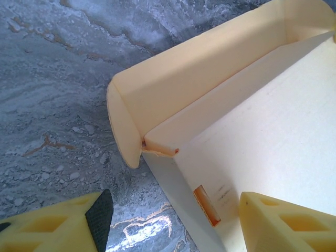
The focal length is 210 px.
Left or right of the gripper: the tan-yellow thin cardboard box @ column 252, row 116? Right.
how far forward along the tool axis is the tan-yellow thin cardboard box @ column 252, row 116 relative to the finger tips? 0.019 metres.
